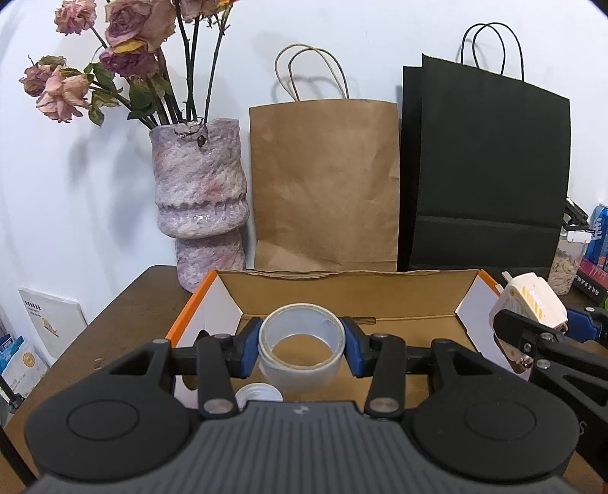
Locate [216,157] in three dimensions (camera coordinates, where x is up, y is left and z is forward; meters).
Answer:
(0.115, 0.103, 0.314)

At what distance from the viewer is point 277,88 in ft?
1.200

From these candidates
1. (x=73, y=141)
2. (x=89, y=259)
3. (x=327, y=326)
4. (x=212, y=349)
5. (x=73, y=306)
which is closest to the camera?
(x=212, y=349)

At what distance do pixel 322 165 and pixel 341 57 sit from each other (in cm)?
17.5

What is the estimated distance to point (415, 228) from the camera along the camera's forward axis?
1.046ft

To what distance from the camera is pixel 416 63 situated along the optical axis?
32.5 cm

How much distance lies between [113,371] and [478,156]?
1.225 feet

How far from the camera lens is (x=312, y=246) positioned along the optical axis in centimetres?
38.4

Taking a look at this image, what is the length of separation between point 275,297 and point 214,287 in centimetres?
7.2

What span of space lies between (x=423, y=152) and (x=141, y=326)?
1.330 ft

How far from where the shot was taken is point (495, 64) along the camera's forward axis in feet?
0.992

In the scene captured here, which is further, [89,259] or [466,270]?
[89,259]

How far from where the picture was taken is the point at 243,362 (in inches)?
3.80

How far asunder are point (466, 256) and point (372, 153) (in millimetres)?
179

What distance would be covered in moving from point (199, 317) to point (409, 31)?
47.0 centimetres

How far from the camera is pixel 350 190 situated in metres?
0.349

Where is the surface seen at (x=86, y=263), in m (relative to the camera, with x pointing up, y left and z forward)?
(-0.023, 0.521, 0.537)

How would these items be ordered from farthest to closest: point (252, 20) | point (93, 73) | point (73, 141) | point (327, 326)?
point (73, 141)
point (252, 20)
point (93, 73)
point (327, 326)

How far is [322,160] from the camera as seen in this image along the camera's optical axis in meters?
0.346

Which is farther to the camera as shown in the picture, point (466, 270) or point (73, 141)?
point (73, 141)

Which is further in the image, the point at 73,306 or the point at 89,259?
the point at 73,306

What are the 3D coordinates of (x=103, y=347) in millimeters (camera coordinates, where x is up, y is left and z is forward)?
(-115, 245, 271)

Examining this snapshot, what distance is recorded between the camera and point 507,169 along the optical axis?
0.276 meters
